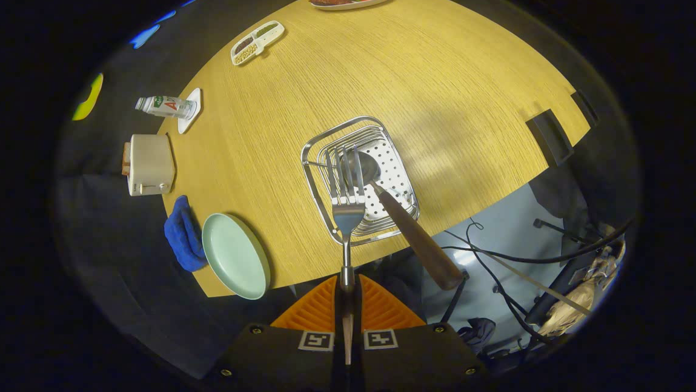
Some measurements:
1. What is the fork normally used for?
It is normally used for spearing and lifting food when eating.
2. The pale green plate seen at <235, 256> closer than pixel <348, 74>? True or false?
False
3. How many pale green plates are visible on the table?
One
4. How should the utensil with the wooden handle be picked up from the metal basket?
It should be grasped firmly by its wooden handle and lifted clear of the basket's rim.
